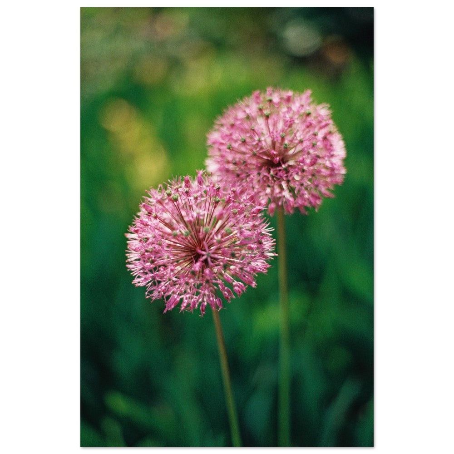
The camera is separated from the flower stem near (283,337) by four hundred sixty-six millimetres.
